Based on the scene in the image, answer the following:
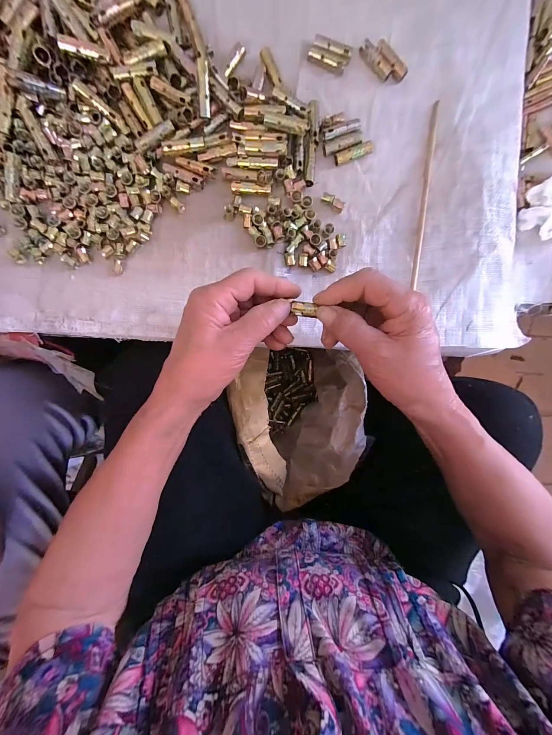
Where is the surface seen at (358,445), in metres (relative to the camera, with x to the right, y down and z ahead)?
(0.124, 0.116, 0.414)

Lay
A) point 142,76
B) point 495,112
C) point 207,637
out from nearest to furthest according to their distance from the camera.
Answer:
point 207,637
point 142,76
point 495,112

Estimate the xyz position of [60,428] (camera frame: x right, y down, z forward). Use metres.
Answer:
(-0.258, 0.073, 0.333)

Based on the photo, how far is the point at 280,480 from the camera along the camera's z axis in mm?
442

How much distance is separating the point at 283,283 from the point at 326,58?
26.1 cm

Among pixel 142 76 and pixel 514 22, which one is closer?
pixel 142 76

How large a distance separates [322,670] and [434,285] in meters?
0.34

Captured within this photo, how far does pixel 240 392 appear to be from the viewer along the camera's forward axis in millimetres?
345

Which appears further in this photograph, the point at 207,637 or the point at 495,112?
the point at 495,112

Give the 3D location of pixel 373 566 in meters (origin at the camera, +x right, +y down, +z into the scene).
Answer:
(0.095, 0.196, 0.273)

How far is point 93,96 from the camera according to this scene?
0.26 meters

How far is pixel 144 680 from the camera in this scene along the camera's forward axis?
0.19 m

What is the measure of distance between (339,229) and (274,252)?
7.3cm

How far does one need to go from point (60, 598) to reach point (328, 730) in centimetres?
21.1

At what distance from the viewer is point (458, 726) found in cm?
16.5

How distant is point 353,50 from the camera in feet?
0.95

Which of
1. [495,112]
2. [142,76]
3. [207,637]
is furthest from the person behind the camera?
[495,112]

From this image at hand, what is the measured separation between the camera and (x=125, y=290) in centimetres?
28.4

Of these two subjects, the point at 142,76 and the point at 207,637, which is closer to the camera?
the point at 207,637

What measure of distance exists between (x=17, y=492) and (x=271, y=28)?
1.844ft

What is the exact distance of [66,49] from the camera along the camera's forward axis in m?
0.25

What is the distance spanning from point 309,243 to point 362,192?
82 mm

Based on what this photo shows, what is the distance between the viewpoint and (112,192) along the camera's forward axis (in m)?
0.28
